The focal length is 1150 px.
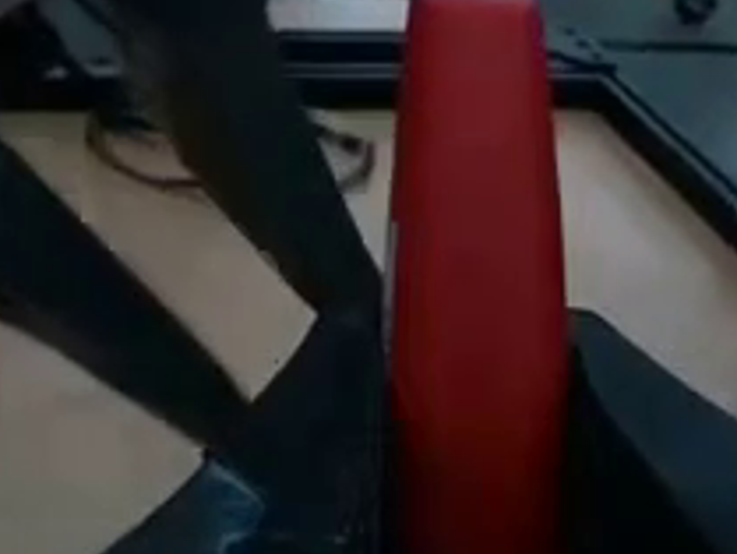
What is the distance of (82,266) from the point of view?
14.5 centimetres

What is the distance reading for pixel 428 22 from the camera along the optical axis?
10.2 cm

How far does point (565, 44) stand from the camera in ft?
2.33

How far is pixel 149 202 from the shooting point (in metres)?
0.53

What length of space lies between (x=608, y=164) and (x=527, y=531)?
56.0 cm

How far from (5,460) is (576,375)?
325mm

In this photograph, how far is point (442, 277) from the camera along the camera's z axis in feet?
0.30

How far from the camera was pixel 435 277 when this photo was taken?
9.3 centimetres

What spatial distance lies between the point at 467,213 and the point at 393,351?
1.3cm

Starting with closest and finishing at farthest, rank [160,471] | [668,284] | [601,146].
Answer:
1. [160,471]
2. [668,284]
3. [601,146]

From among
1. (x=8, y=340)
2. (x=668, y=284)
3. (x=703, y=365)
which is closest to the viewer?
(x=8, y=340)

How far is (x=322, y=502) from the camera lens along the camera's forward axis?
6.9 centimetres

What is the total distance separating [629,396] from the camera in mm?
85

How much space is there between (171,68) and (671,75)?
295.9 centimetres

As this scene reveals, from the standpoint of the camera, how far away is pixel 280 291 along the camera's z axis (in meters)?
0.48

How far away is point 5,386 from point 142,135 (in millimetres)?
205

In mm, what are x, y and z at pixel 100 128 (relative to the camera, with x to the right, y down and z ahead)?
(-138, -76, 581)

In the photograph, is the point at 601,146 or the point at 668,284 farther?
the point at 601,146

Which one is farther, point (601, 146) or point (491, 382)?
point (601, 146)

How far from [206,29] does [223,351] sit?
0.982ft

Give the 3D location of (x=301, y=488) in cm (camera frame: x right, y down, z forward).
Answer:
(-0.4, 1.3, 7.0)

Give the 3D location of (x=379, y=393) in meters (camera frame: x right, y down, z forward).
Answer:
(0.001, 0.009, 0.088)

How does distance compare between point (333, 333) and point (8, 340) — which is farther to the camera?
point (8, 340)
